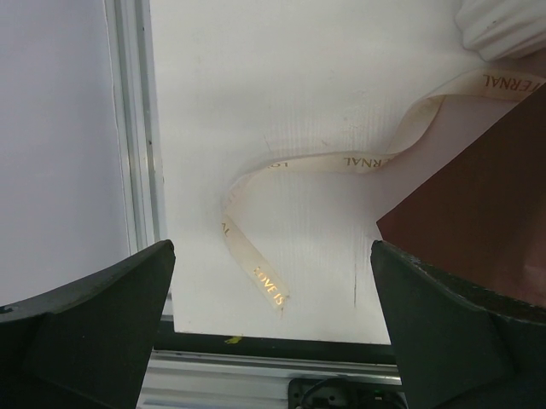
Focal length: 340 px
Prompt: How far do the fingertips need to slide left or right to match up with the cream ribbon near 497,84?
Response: The lateral move that lines the hand up with the cream ribbon near 497,84 is 7.9 in to the right.

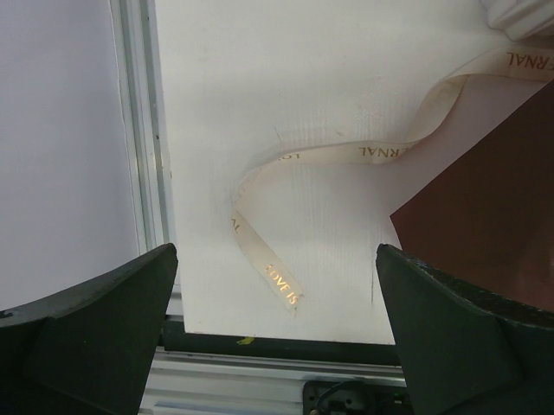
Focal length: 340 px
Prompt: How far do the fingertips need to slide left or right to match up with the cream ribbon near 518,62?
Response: The lateral move that lines the hand up with the cream ribbon near 518,62 is 7.9 in to the right.

